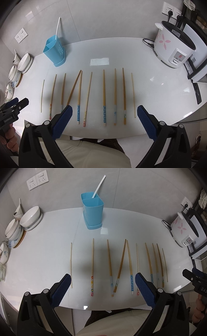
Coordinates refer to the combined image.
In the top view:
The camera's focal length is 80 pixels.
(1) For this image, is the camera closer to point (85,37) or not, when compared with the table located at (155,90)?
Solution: No
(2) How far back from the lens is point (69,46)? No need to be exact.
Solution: 47 centimetres
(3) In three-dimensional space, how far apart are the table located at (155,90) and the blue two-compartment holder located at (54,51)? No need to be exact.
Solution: 51 centimetres
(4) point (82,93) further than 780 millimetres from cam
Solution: No
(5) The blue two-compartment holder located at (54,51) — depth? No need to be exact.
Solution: 32 centimetres
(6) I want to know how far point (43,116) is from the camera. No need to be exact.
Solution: 29 centimetres
